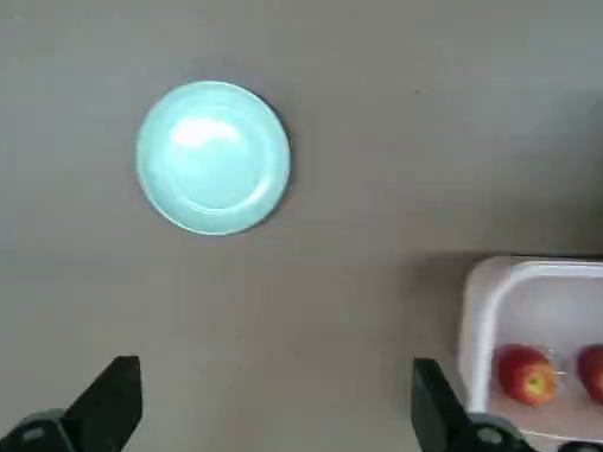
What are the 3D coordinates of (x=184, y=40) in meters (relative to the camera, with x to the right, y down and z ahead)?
(-0.153, -0.243, 0.597)

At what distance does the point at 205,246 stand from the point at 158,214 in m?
0.079

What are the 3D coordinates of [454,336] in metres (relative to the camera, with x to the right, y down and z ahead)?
(0.214, 0.155, 0.648)

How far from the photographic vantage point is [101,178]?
631mm

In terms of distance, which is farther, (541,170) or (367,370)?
(367,370)

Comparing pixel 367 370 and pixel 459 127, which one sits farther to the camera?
pixel 367 370

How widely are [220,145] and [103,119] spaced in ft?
0.538

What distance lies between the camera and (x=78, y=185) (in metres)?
0.633

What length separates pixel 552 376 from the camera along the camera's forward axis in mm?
591

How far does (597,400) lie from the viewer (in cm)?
60.6

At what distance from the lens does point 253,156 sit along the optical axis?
609mm

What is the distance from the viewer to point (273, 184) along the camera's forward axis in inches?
23.87

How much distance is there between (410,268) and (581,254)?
0.765 ft

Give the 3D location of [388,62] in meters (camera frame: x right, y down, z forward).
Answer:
(0.113, -0.213, 0.592)

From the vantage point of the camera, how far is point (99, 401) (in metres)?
0.114

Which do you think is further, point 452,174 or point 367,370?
point 367,370

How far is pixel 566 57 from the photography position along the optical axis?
22.92 inches

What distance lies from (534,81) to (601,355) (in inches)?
14.80

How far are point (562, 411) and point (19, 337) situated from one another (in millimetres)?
766

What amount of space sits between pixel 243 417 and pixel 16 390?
0.342m

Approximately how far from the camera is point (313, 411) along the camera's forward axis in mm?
674
